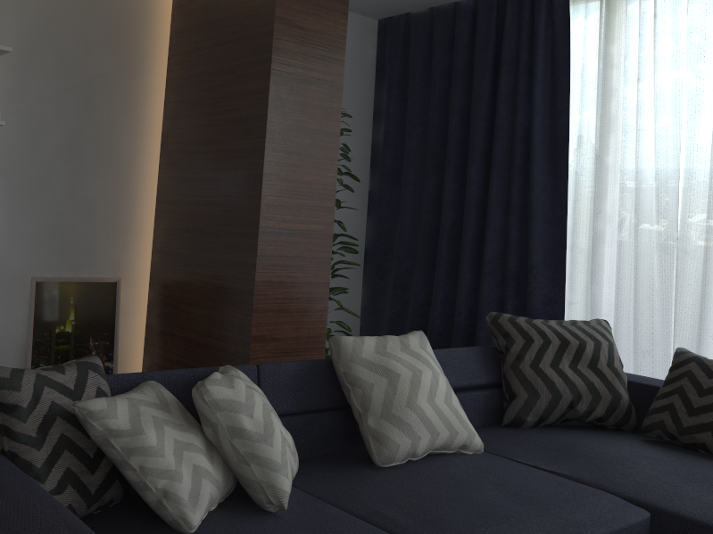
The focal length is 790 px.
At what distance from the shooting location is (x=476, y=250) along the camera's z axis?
4819 mm

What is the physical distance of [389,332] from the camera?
17.5 feet

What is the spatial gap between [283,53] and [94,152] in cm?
133

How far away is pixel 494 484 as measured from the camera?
2.48 metres

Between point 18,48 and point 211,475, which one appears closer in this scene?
point 211,475

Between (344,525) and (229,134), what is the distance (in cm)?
230

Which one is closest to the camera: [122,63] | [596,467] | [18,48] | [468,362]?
[596,467]

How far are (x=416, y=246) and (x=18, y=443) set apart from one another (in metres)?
3.58

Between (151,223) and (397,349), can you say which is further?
(151,223)

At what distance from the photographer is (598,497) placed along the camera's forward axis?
8.18 ft

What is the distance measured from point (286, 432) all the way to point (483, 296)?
2556 millimetres

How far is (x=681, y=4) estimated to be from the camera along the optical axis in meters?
3.91

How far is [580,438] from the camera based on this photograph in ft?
10.1

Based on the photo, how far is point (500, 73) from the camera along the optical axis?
15.2 ft

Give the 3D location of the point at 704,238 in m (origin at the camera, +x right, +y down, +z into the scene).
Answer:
(1.69, -0.14, 3.87)

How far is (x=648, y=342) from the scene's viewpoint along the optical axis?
407cm

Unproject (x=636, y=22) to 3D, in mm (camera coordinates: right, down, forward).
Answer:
(1495, -1299, 4110)

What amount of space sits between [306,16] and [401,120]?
1681 mm

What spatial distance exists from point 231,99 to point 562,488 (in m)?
2.39

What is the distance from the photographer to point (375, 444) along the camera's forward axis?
8.40 ft

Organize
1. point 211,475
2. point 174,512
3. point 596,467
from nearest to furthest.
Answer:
point 174,512 < point 211,475 < point 596,467

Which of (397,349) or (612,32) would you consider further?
(612,32)

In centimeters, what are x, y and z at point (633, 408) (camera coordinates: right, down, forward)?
(114, 58, 335)
